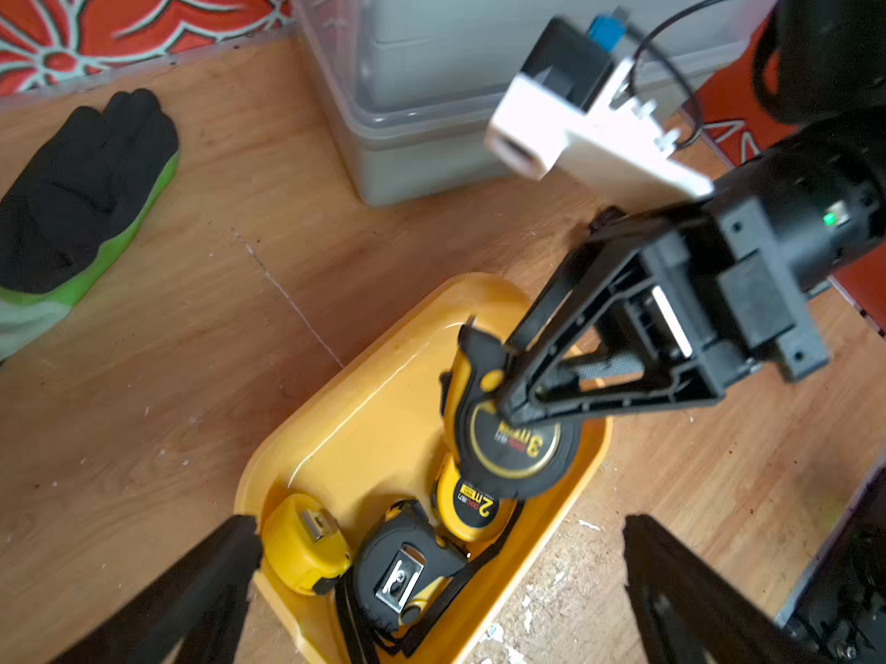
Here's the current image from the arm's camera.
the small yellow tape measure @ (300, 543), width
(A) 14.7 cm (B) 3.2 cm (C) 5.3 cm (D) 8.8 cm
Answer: C
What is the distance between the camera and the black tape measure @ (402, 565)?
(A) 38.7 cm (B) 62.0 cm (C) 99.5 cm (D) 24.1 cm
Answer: D
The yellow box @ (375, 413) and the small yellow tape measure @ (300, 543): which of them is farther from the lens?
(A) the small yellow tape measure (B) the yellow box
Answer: B
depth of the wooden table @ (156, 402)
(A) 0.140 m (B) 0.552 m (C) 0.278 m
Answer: C
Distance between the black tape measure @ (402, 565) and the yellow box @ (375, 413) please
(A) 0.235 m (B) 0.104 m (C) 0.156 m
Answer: B
